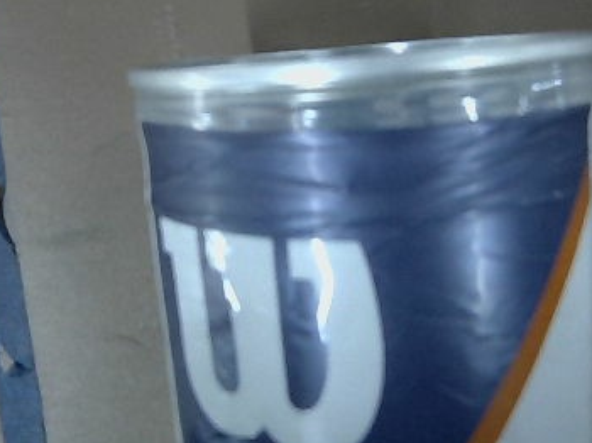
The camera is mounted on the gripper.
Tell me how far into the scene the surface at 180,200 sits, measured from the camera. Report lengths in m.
Roughly 0.108 meters from the viewpoint.

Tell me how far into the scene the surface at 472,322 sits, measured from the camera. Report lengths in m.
Roughly 0.102 meters from the viewpoint.

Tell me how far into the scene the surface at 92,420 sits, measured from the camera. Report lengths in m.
Roughly 0.184 meters from the viewpoint.

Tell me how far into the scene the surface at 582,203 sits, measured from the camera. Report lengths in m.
Roughly 0.107 meters from the viewpoint.

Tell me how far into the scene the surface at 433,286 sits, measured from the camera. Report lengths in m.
Roughly 0.101 meters from the viewpoint.

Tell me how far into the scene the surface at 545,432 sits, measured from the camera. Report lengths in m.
Roughly 0.110 meters from the viewpoint.

